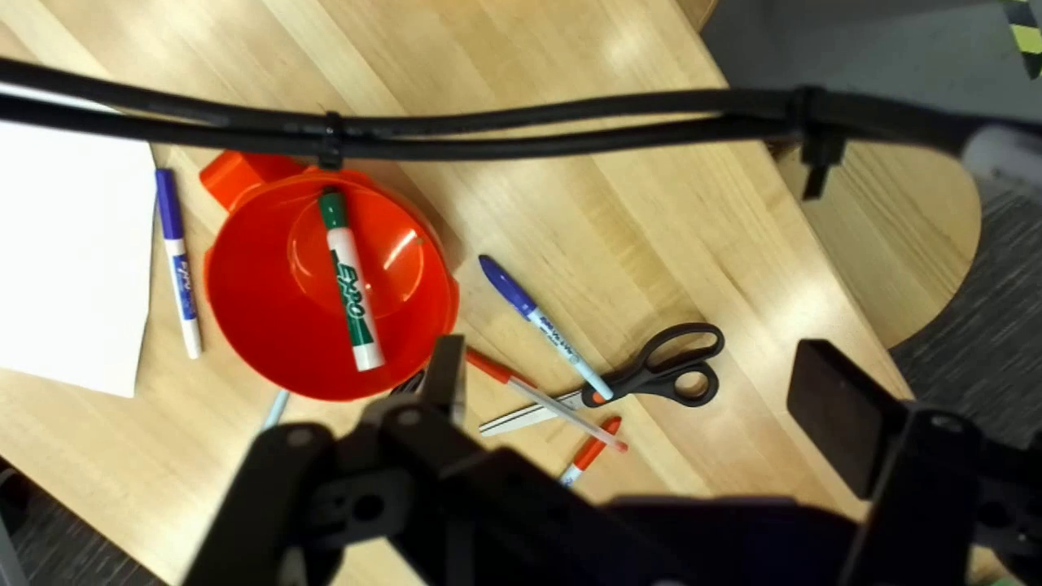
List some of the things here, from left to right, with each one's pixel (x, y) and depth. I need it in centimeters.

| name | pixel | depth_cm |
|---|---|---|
| white paper sheet | [76, 210] | 39.9 |
| blue marker | [168, 205] | 39.3 |
| red plastic bowl | [272, 291] | 39.8 |
| green expo marker | [367, 353] | 38.2 |
| red pen | [500, 373] | 44.8 |
| blue marker | [506, 286] | 42.3 |
| red marker | [593, 448] | 47.6 |
| black scissors | [641, 376] | 44.3 |

